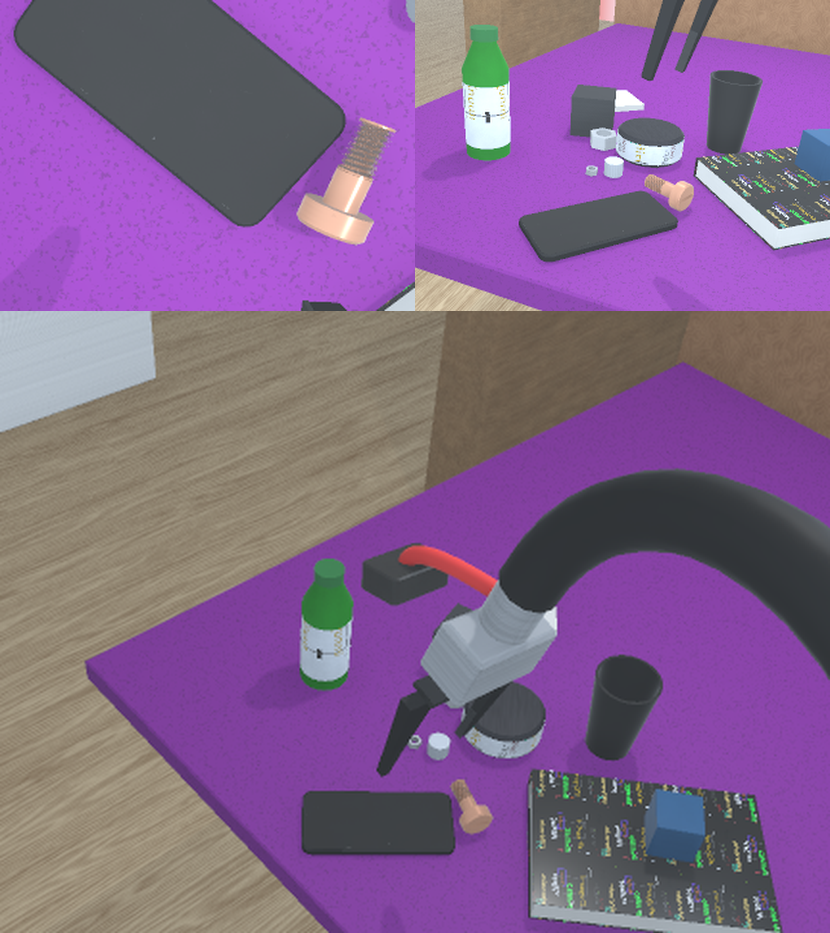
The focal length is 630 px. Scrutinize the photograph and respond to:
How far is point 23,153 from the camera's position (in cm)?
29.5

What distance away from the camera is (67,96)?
291 millimetres

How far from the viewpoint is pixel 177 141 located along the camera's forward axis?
0.944 ft

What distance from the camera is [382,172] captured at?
301 millimetres

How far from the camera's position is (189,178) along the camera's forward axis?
290 millimetres

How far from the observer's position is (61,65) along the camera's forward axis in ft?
0.923

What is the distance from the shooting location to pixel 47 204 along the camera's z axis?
0.980 feet
